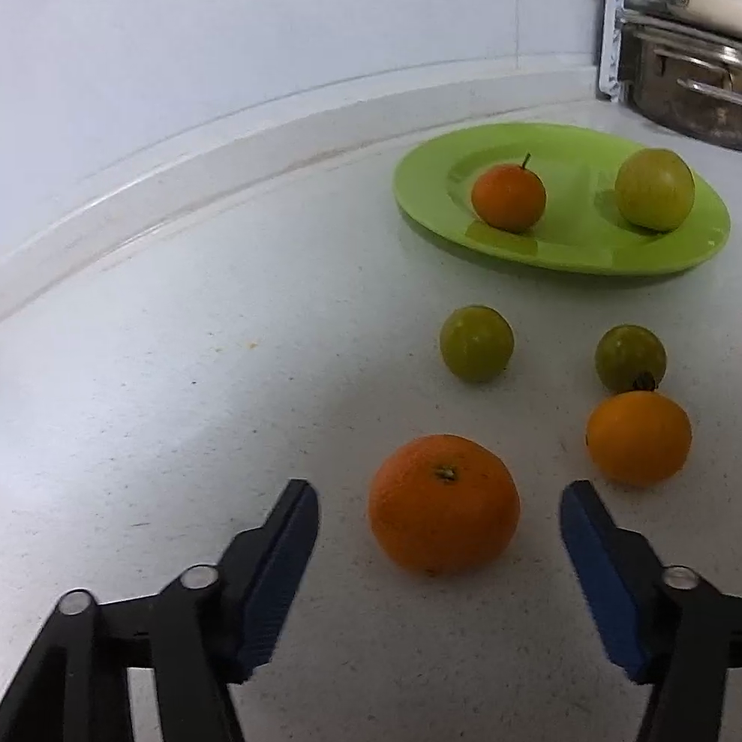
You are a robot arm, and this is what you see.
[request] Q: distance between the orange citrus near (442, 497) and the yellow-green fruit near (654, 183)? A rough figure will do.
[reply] From the orange citrus near (442, 497) to the yellow-green fruit near (654, 183) it is 21 cm.
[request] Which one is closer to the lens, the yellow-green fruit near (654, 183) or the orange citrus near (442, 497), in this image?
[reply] Of the yellow-green fruit near (654, 183) and the orange citrus near (442, 497), the one in front from the camera's view is the orange citrus.
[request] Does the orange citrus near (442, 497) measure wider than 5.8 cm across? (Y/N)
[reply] N
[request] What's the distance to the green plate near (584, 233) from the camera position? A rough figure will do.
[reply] The camera is separated from the green plate near (584, 233) by 25 cm.
